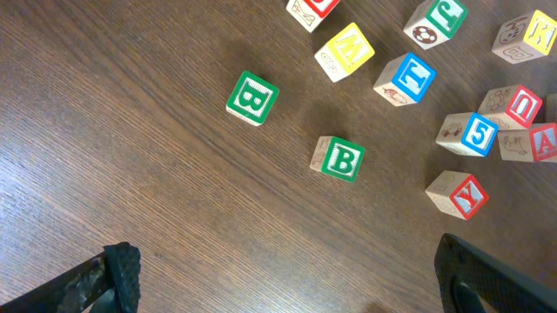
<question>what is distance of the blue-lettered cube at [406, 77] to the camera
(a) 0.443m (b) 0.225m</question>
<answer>b</answer>
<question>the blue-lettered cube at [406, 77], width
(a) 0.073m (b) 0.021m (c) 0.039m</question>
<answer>c</answer>
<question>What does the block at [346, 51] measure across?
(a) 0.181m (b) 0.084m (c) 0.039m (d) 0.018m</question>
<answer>c</answer>
